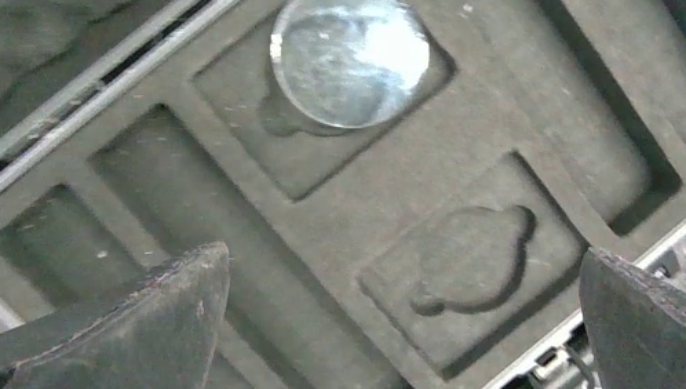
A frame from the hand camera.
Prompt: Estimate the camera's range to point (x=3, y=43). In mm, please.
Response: Maybe 236 millimeters.

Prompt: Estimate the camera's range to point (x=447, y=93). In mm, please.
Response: Maybe 248 millimeters.

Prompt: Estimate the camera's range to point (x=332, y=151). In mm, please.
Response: Maybe 263 millimeters.

